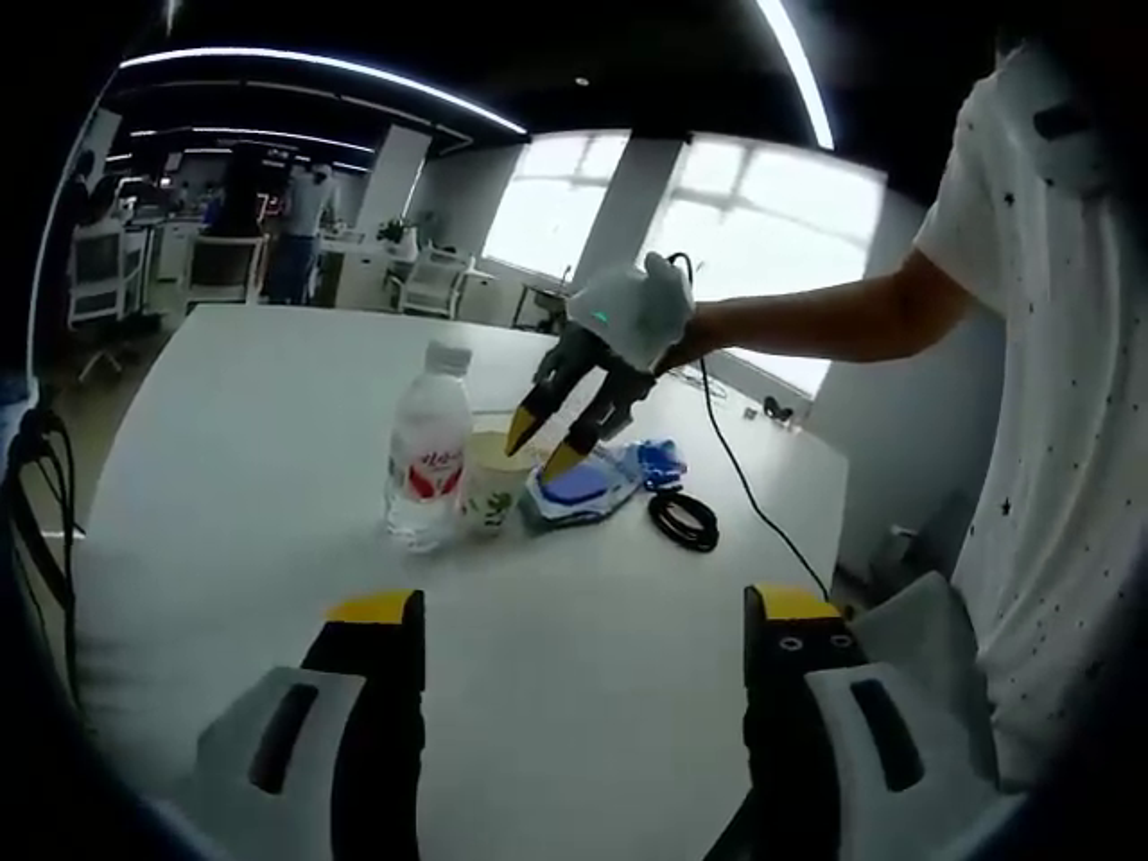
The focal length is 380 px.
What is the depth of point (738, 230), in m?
2.419
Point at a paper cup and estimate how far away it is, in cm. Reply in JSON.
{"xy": [495, 476], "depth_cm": 30.9}
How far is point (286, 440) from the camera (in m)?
0.322
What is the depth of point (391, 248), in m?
2.896
